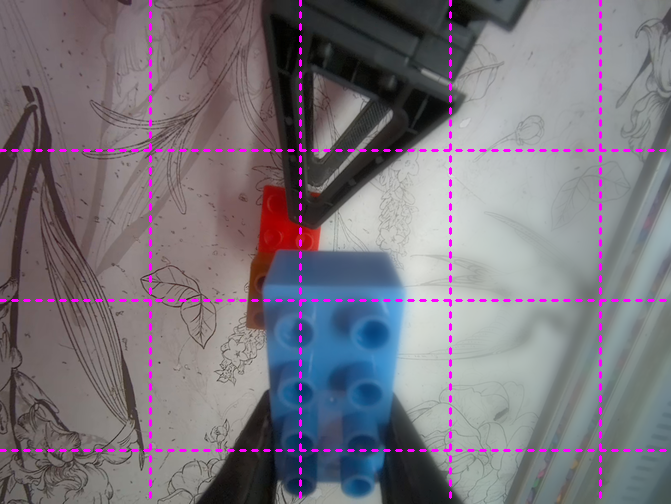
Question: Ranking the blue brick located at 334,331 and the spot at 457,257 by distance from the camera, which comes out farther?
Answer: The spot at 457,257

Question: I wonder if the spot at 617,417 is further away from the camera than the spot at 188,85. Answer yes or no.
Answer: Yes

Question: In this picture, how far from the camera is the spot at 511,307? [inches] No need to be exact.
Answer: 9 in

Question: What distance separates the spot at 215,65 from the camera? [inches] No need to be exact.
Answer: 7 in

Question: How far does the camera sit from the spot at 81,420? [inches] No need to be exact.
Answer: 9 in

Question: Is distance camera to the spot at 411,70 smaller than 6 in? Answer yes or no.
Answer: Yes

